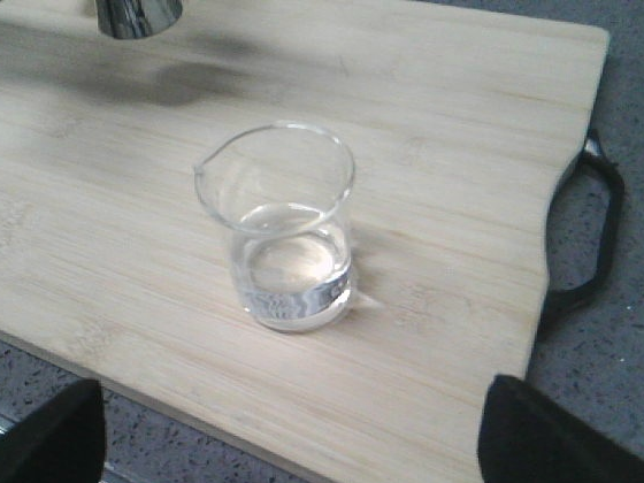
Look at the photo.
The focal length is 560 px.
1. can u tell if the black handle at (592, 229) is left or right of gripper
right
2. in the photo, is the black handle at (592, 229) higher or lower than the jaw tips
higher
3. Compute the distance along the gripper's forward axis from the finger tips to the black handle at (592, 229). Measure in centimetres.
13.4 cm
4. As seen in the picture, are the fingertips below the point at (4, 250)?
yes
